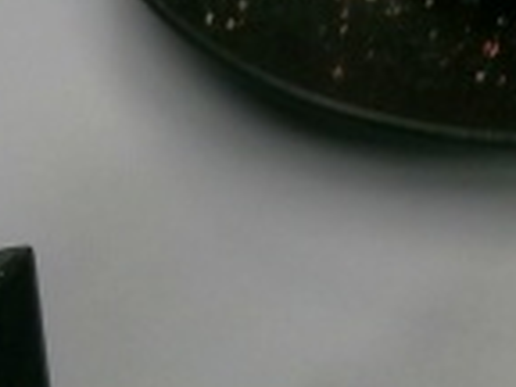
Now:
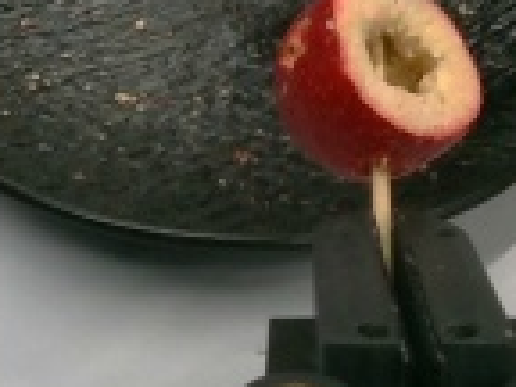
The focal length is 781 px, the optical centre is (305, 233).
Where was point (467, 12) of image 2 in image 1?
out of view
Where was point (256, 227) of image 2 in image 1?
out of view
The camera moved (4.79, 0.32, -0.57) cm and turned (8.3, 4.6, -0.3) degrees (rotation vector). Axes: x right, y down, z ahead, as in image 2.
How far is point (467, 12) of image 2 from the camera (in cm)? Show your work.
In image 1: out of view, so can't triangulate
Depth by eye ≈ 26.6 cm
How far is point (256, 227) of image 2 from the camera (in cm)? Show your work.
In image 1: out of view, so can't triangulate
Depth by eye ≈ 18.0 cm
